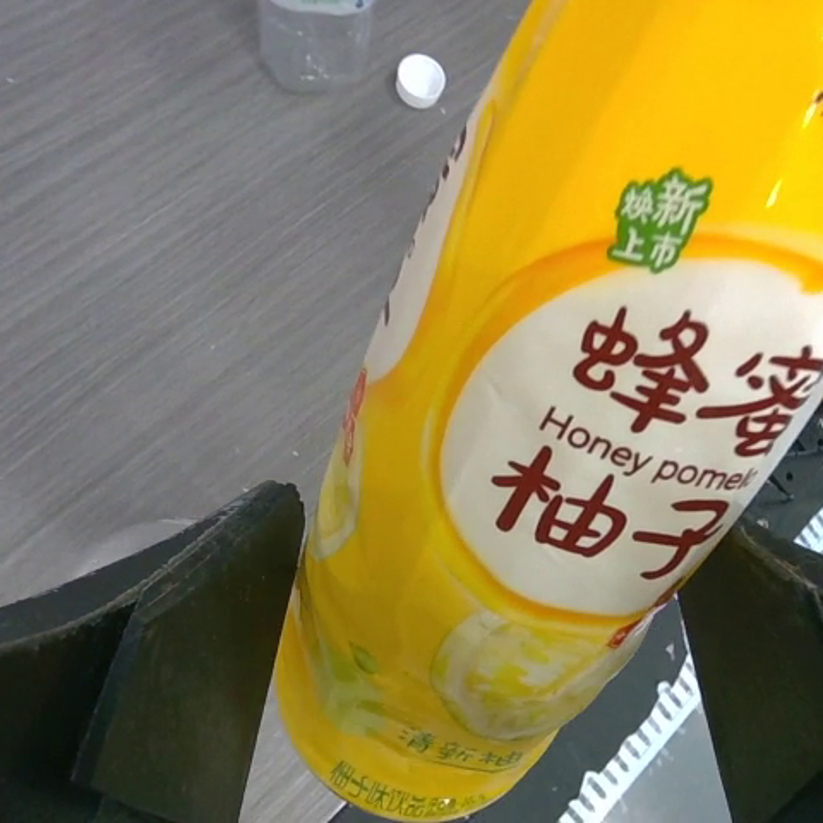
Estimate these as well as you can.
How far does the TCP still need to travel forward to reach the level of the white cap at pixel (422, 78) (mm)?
371 millimeters

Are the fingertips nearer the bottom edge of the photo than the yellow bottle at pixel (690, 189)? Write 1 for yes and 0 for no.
1

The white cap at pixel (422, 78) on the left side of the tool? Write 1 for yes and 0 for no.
1

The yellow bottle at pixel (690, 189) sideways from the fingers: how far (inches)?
Right: 0.8 inches

